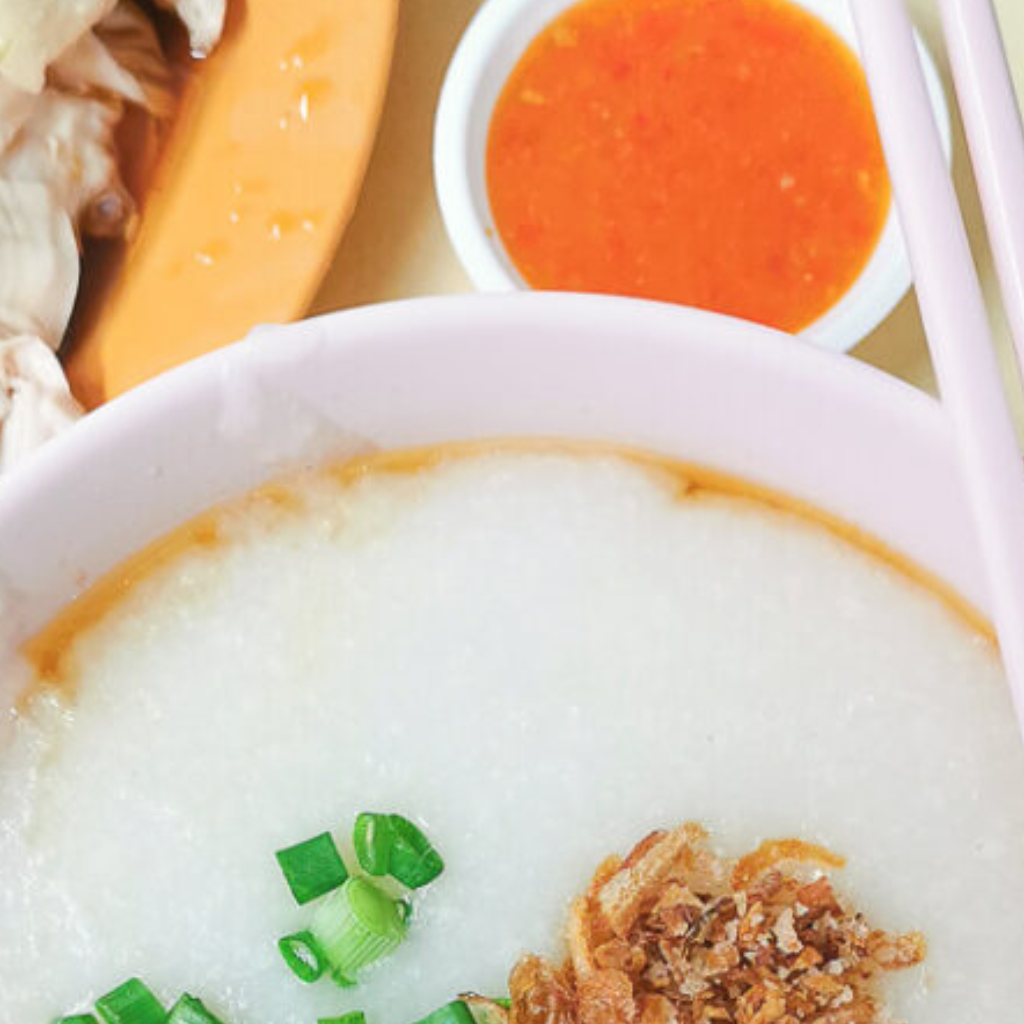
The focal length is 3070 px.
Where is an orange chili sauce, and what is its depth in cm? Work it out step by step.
Pixel: (691, 154)
Opposite edges: (492, 121), (890, 186)
Size in the image = √((890 − 492)² + (186 − 121)²) = 403 px
Physical size ≈ 5.8 cm
Distance from the camera = focal length × physical size / size in the image = 3070 × 5.8 / 403 = 44.2 cm
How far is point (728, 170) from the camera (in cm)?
44.1
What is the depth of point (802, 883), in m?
0.38
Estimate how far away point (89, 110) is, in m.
0.45
